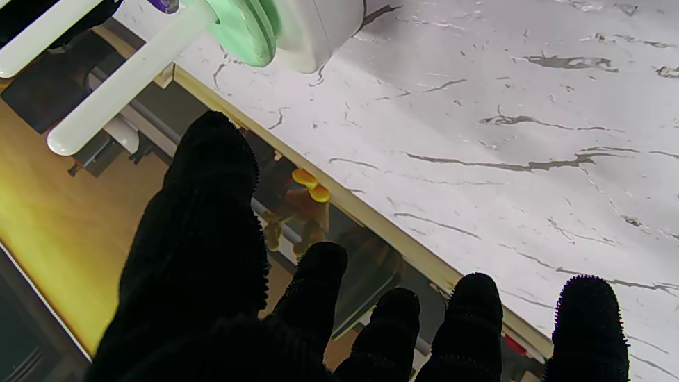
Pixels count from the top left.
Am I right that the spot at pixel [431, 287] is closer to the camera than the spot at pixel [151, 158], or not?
Yes.
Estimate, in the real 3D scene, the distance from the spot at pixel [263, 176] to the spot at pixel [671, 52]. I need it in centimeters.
My estimate is 71 cm.
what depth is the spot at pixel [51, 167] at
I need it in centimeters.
I'd estimate 85 cm.
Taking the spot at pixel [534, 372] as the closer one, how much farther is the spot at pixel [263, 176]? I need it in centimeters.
By about 18 cm.
